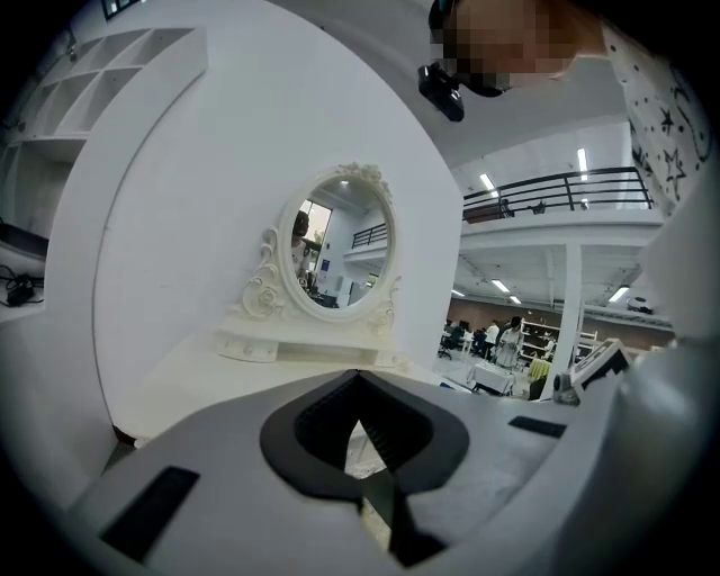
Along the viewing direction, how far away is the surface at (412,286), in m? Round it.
0.88 m
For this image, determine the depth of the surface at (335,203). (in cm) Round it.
66 cm
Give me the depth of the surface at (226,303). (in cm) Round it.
49 cm
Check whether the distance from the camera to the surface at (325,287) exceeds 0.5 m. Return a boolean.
true
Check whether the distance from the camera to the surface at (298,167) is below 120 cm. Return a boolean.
true
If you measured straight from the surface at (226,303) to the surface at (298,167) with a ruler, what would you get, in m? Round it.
0.57 m
